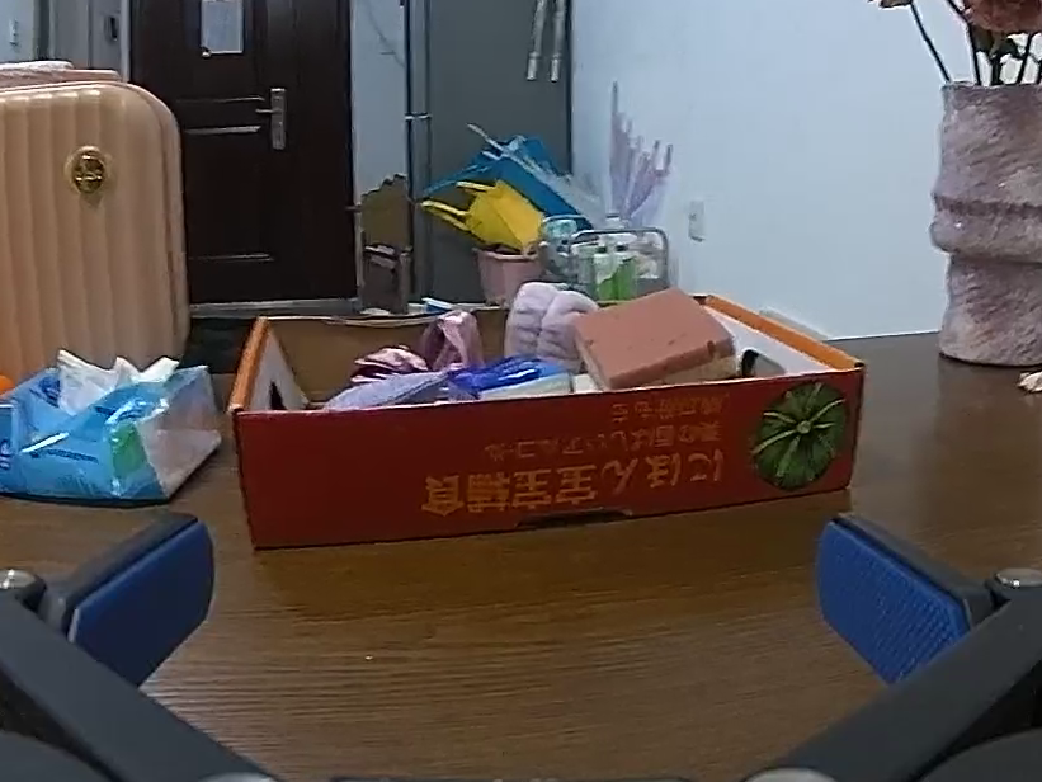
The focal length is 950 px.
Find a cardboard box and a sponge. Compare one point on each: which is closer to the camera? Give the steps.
Cardboard box: at (543, 458), depth ~ 45.6 cm
Sponge: at (651, 338), depth ~ 51.6 cm
Comparison: 45.6 < 51.6
Closer: cardboard box
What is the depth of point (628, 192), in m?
2.618
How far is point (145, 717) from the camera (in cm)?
6.8
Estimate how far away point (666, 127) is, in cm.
228.9
